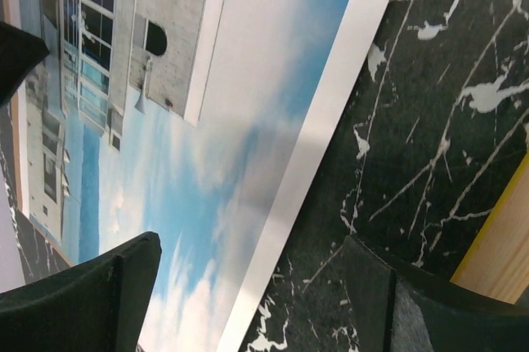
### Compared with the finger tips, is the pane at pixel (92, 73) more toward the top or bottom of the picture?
Top

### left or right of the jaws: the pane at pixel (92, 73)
Left

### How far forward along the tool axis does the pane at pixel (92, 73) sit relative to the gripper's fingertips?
Approx. 13.9 cm

